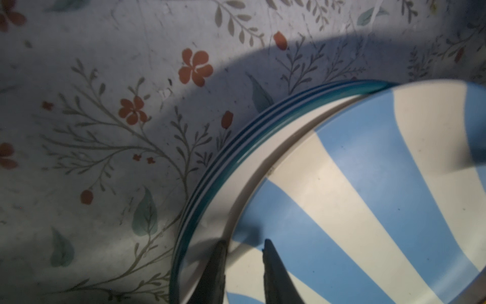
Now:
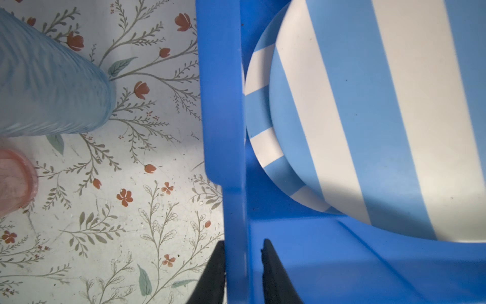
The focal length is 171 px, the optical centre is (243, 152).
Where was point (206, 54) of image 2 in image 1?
moved
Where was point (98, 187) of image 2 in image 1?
out of view
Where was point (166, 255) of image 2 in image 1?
out of view
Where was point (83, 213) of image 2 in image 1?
out of view
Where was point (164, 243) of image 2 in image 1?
out of view
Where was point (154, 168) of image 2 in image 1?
out of view
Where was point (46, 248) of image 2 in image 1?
out of view
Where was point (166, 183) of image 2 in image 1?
out of view
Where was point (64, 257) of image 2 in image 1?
out of view
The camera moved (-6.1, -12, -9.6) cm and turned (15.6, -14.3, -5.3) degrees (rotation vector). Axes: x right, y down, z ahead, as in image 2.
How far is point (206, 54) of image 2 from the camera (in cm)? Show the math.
Same point in image 1: it moved, so can't triangulate
Depth ≈ 7.9 cm
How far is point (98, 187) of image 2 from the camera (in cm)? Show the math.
Same point in image 1: out of view, so can't triangulate
Depth ≈ 17.9 cm
